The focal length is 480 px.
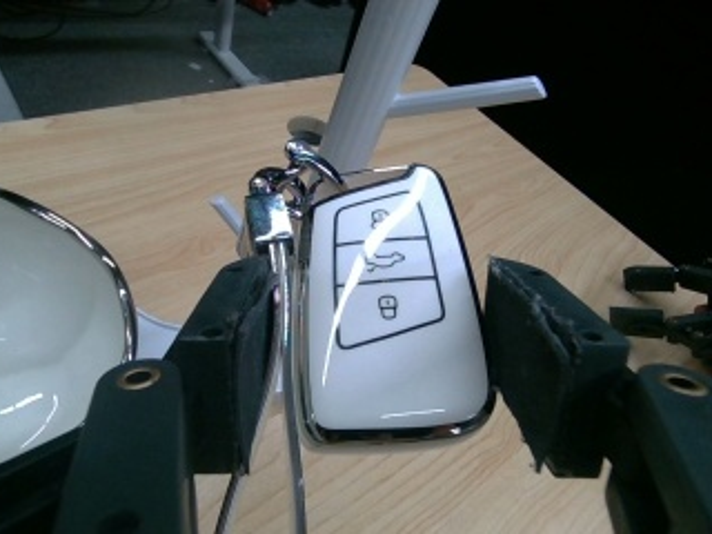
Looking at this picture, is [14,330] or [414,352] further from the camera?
[14,330]

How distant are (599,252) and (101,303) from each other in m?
0.454

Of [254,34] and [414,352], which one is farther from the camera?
[254,34]

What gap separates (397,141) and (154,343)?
13.40 inches

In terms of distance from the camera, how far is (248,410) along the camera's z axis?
0.261ft

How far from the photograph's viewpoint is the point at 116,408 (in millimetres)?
61

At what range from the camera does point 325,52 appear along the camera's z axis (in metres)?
2.169

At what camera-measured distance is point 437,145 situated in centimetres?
53.6

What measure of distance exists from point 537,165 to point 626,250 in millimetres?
136

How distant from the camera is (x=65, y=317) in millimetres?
237

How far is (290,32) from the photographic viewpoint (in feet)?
7.211

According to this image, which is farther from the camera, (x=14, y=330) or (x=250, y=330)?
(x=14, y=330)

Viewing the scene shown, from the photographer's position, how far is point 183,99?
1.488 ft

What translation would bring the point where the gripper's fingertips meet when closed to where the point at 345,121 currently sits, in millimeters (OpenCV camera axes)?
(-7, -58, 54)

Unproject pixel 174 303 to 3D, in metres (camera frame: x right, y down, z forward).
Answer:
(-0.119, 0.024, 0.309)

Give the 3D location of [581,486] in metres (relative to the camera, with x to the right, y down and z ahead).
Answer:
(0.144, 0.141, 0.315)

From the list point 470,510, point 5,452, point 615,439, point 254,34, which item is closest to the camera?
point 615,439

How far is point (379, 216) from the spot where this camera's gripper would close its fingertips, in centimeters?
2.0

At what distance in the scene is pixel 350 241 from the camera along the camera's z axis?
0.361 feet

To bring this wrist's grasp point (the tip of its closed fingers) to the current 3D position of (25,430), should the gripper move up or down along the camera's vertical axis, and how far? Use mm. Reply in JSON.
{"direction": "down", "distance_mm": 72}

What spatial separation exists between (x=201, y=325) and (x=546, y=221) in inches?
18.99

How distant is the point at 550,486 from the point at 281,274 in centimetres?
28.7

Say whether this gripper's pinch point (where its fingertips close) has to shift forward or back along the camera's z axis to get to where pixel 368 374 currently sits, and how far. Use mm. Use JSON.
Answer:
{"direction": "back", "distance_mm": 23}

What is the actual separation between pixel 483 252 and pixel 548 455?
0.371 meters

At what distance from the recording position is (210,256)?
13.51 inches

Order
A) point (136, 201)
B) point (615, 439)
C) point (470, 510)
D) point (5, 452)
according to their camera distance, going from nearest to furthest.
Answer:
point (615, 439)
point (5, 452)
point (470, 510)
point (136, 201)

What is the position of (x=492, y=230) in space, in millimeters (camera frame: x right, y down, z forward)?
(129, -35, 465)
